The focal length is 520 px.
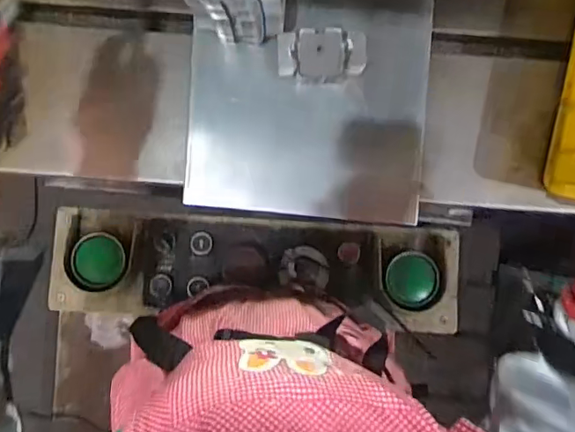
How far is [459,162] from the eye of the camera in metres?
0.605

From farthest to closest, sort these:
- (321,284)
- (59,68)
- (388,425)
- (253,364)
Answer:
(321,284) > (59,68) > (253,364) > (388,425)

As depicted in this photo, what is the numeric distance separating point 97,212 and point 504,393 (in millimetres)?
546

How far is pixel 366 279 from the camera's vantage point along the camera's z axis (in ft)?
2.387

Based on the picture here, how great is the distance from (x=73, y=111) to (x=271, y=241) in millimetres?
301

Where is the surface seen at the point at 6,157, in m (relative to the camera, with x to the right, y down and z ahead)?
(-0.310, -0.065, 0.565)

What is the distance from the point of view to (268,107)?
0.596 meters

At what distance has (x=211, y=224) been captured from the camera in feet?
2.372

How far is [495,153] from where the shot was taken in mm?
608

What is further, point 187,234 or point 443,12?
point 187,234

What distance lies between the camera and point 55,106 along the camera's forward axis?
1.895 ft

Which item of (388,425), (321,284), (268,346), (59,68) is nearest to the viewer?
(388,425)

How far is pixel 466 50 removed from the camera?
1.959 ft

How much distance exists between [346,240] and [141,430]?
466 millimetres

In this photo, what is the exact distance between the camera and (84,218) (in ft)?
2.362

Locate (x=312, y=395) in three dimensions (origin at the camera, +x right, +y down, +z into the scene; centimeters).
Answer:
(1.5, 10.7, 31.3)

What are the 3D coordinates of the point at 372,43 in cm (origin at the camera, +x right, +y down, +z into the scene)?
(9.4, -19.1, 58.7)

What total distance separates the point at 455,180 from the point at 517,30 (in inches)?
7.00

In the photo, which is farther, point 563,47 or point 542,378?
point 563,47

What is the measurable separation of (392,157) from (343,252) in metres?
0.175

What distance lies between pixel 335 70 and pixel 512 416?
36.7 centimetres

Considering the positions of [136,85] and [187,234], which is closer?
[136,85]

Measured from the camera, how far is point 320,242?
719 mm
